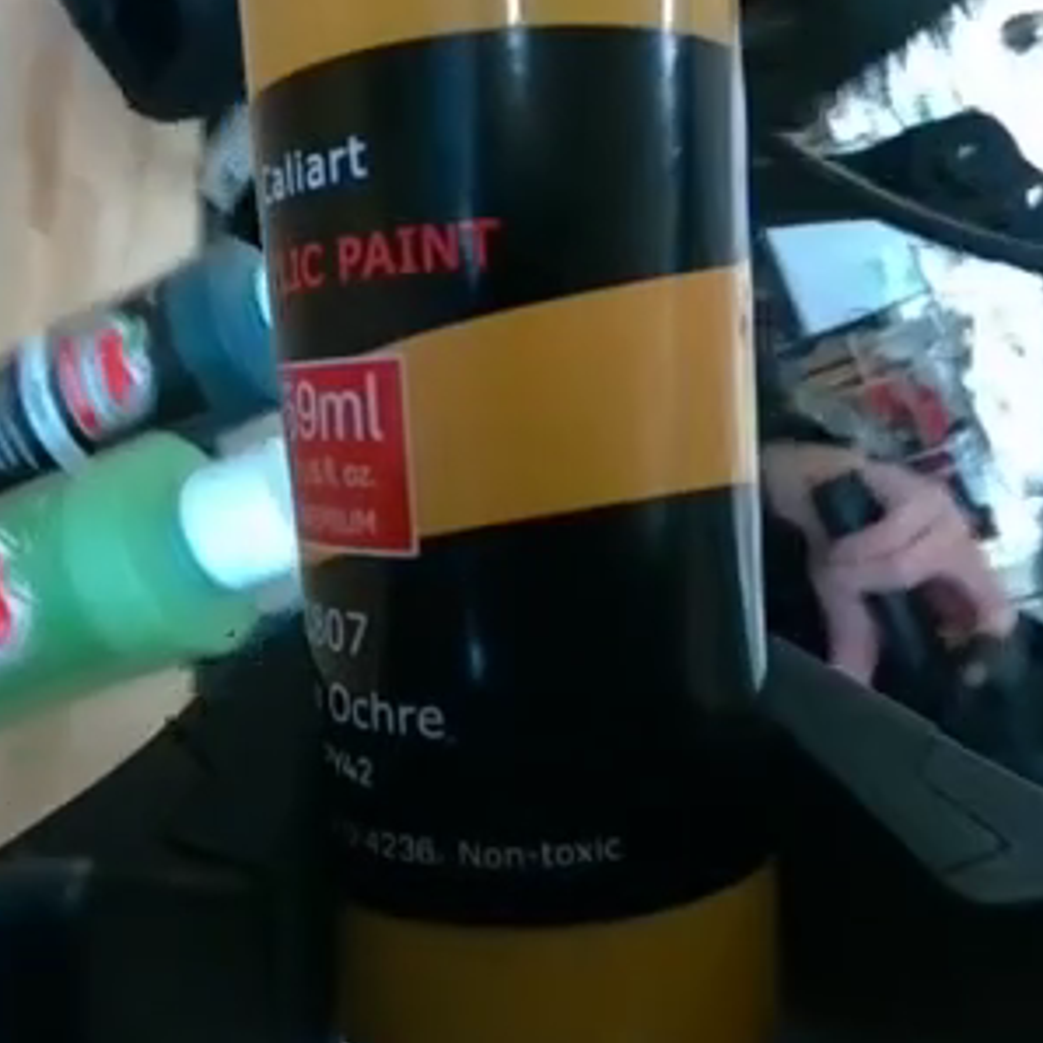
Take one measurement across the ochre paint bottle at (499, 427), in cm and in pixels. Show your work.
Real size ≈ 3.1 cm
Edges: (288, 437), (750, 416)
Size in pixels = √((750 − 288)² + (437 − 416)²) = 462 px
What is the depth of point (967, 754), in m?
0.07
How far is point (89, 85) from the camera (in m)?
0.55
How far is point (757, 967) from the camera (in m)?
0.08
